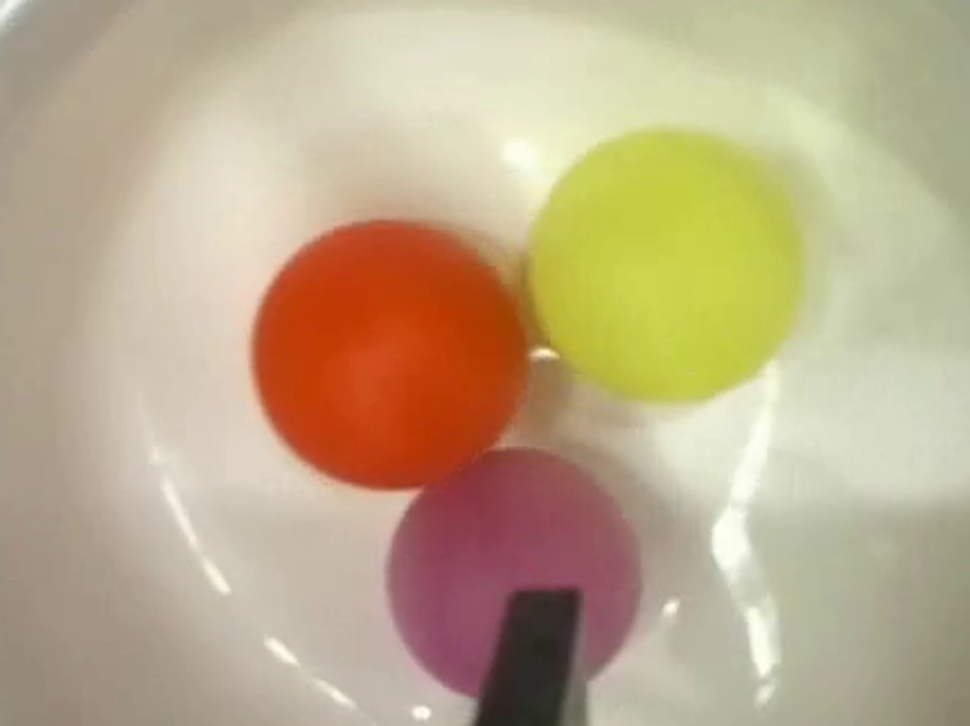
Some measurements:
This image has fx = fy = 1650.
> Which horizontal direction in the frame leads the yellow ball at [668, 244] to the red-orange ball at [389, 330]?
left
> Is the red-orange ball at [389, 330] narrow enough to fit in a gripper that opens to 0.02 meters? Reply YES or NO.
NO
> Is the yellow ball at [668, 244] over 0.066 meters wide? Reply YES or NO.
NO
